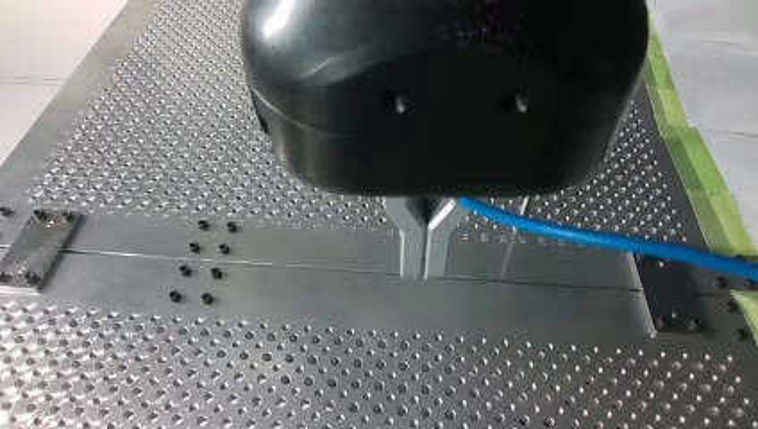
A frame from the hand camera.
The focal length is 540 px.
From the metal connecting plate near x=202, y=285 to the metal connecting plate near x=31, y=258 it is 173 mm.
